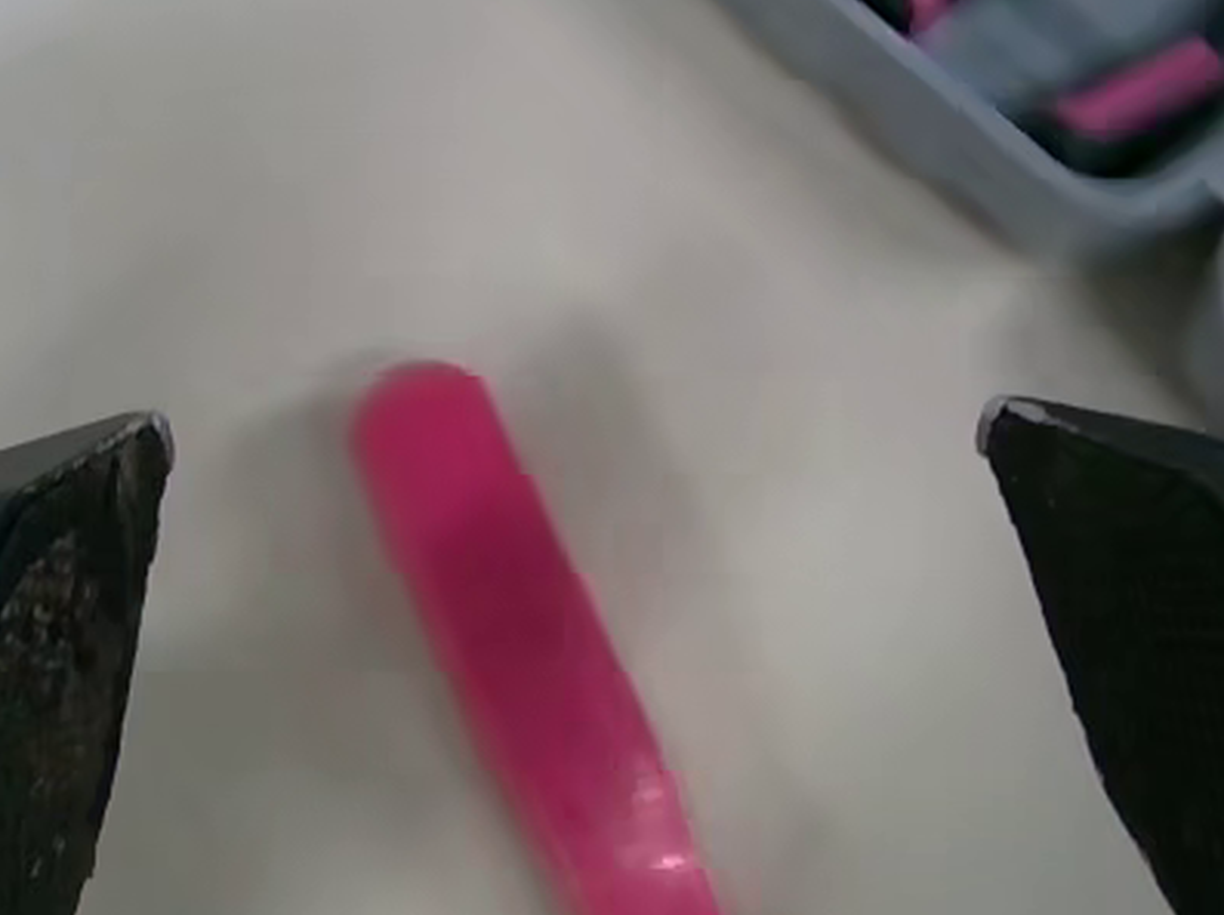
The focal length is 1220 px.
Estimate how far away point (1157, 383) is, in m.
0.165
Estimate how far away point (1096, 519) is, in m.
0.086
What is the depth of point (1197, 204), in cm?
16.4
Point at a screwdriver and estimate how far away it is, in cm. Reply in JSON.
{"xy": [544, 771], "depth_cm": 13.5}
